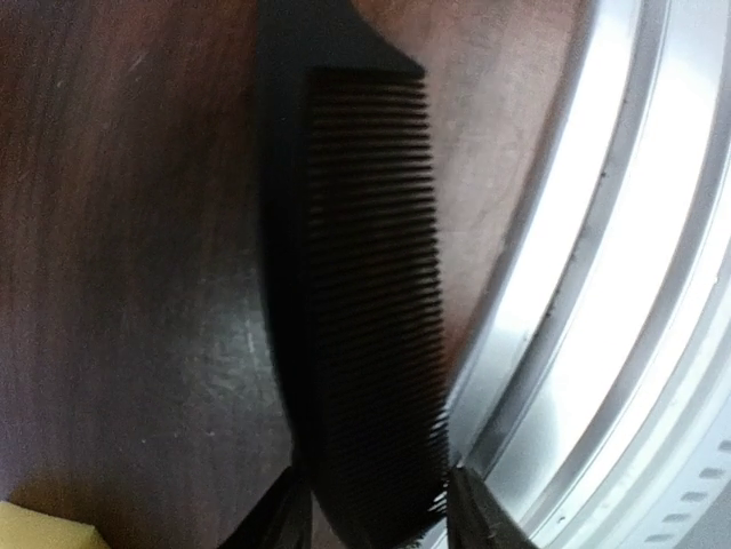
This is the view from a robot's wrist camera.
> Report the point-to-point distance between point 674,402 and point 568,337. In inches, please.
Looks like 1.8 in.
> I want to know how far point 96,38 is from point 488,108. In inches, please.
Around 3.7 in.
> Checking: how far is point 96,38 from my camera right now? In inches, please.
Roughly 2.5 in.
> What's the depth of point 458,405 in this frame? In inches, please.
3.4 in, roughly.
